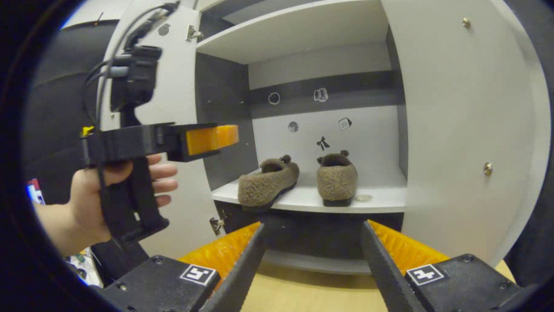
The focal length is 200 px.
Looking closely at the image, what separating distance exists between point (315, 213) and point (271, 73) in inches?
23.34

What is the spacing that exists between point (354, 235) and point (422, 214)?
342mm

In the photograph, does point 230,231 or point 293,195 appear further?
point 230,231

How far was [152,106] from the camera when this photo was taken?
35.5cm

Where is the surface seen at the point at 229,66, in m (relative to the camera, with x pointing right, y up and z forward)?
(-0.179, 0.343, 0.599)

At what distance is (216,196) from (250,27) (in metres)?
0.487

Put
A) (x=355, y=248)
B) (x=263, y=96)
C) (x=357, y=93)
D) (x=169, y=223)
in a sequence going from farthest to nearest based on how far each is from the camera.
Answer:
1. (x=263, y=96)
2. (x=357, y=93)
3. (x=355, y=248)
4. (x=169, y=223)

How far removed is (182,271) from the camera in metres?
0.072

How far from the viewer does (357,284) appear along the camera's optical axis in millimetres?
395

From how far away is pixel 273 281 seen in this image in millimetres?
480

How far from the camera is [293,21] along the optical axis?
350 millimetres

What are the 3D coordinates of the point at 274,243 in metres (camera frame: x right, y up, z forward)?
(-0.018, -0.291, 0.526)

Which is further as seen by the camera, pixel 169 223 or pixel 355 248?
pixel 355 248

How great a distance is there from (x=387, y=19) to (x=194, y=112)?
54.8cm

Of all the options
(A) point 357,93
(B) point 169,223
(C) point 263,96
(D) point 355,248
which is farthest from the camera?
(C) point 263,96

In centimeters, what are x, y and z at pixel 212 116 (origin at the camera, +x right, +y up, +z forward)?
(-19.4, 12.8, 54.0)

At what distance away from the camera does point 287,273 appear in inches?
20.09

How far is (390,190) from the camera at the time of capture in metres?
0.356

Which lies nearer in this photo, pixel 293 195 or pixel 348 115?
pixel 293 195

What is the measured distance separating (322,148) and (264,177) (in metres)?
0.283

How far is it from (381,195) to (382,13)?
0.456 m

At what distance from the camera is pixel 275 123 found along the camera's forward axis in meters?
0.684

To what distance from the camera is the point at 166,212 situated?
1.226ft
